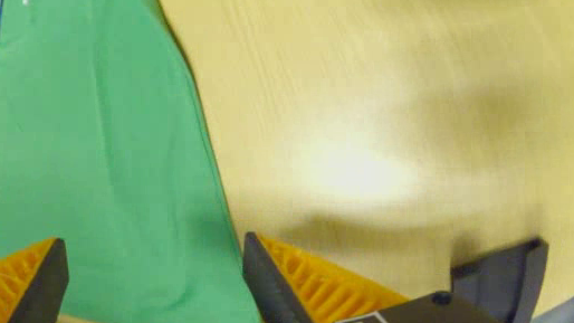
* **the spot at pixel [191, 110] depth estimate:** 9 inches
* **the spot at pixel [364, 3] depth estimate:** 7 inches
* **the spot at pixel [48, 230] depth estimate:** 12 inches
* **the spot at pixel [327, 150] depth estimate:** 8 inches
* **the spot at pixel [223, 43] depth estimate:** 9 inches
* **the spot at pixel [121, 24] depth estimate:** 10 inches
